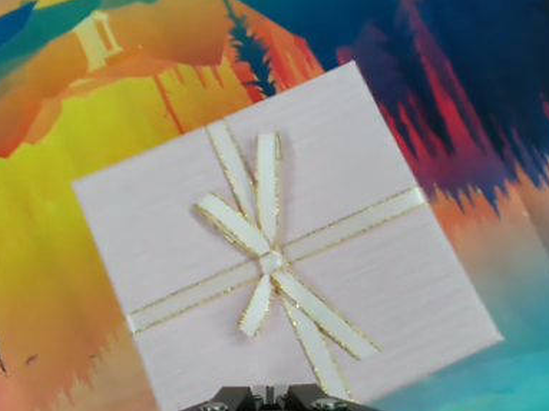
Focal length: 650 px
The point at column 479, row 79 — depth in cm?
40.3 cm
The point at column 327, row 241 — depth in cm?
29.5 cm
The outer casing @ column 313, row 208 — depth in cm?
29.8 cm
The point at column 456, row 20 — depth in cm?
40.6 cm
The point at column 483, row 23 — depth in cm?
40.6 cm
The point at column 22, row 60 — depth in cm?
39.1 cm
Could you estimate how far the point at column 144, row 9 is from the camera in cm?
39.8 cm
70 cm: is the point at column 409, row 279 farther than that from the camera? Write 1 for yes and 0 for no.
0
